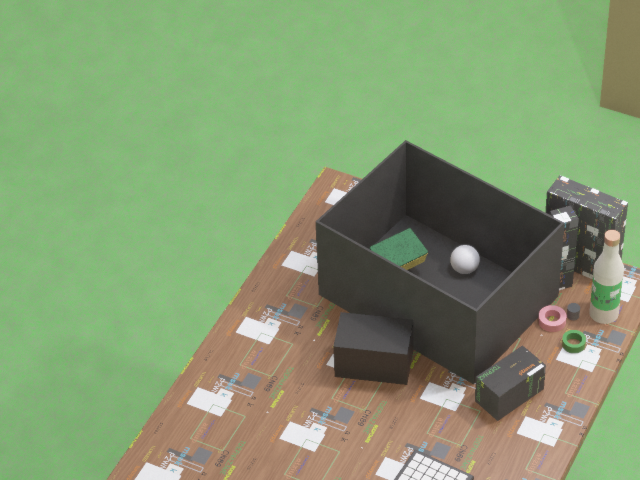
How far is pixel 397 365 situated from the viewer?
3.927 metres

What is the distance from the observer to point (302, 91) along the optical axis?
5905 millimetres

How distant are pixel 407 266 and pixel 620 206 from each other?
1.496 feet

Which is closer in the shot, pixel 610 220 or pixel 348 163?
pixel 610 220

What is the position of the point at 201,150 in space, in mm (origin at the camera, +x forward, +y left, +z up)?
(5742, 344, 260)

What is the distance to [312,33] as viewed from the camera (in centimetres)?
608.8

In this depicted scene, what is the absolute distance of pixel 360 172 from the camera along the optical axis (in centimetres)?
565.9

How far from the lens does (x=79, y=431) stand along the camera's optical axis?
5.037m

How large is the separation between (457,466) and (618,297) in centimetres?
50.8

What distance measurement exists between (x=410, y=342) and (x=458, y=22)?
92.38 inches

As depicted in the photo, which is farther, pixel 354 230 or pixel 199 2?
pixel 199 2

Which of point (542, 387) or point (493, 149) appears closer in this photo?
point (542, 387)

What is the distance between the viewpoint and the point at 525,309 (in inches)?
157.59

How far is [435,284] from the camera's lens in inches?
163.34

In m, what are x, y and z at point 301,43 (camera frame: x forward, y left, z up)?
(6.057, 0.057, 0.602)

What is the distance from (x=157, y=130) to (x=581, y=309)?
2.048 metres

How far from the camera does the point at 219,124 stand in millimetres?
5816
